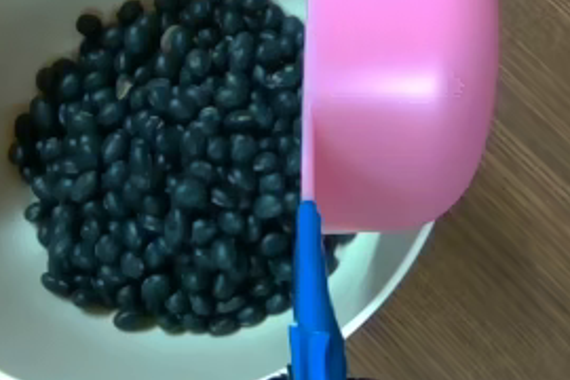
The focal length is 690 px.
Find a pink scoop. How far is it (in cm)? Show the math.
Location: (402, 17)
Edge pixels: (307, 46), (497, 52)
Span in the image = √((497 − 307)² + (52 − 46)²) = 190 px
Actual span ≈ 3.7 cm
Distance = focal length × actual span / span in the image = 690 × 3.7 / 190 = 13.4 cm
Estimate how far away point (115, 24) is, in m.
0.250
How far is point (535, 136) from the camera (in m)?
0.285
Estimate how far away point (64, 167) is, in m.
0.228
